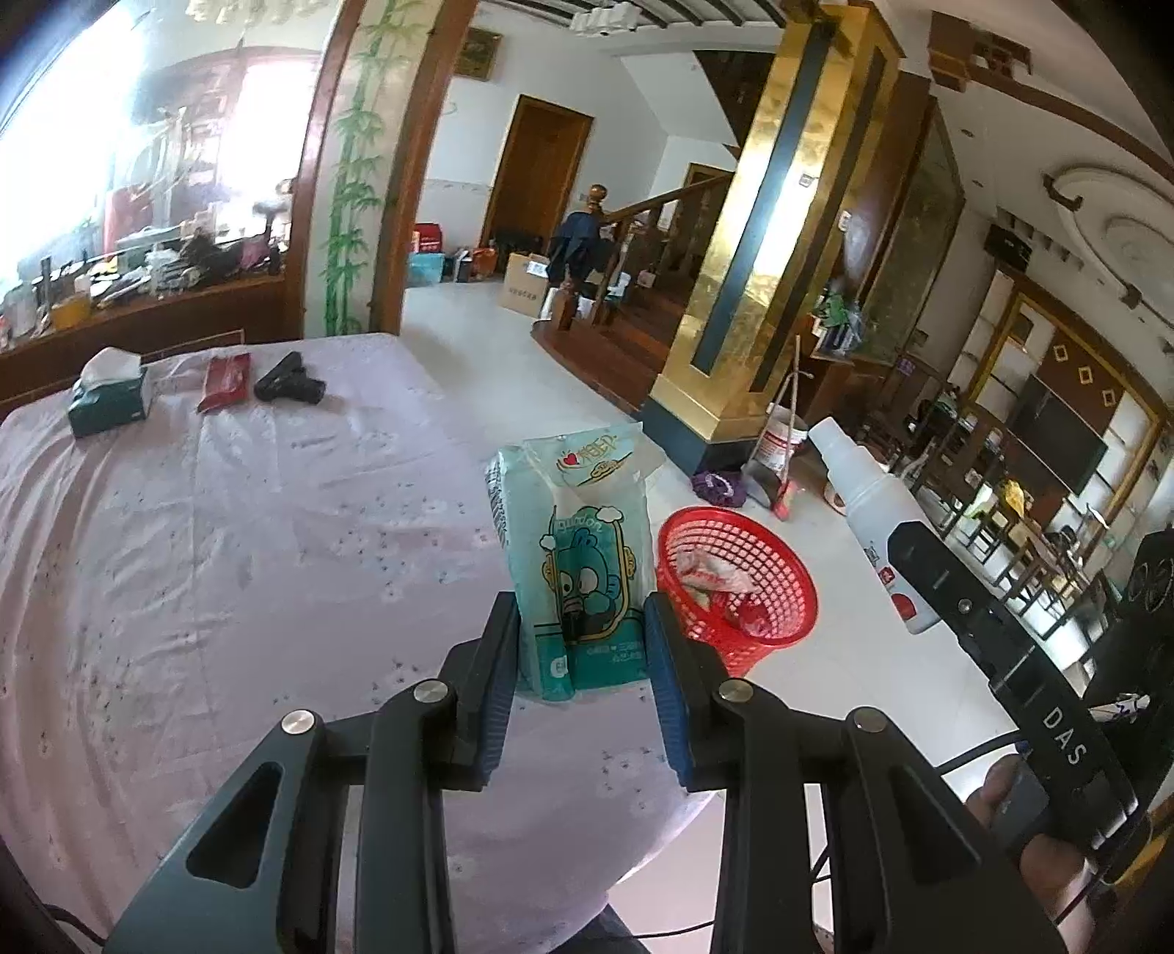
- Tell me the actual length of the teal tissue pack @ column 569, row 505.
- 6 cm.
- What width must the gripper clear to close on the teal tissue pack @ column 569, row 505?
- 4 cm.
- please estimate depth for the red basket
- 52 cm.
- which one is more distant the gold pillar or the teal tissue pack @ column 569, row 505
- The gold pillar.
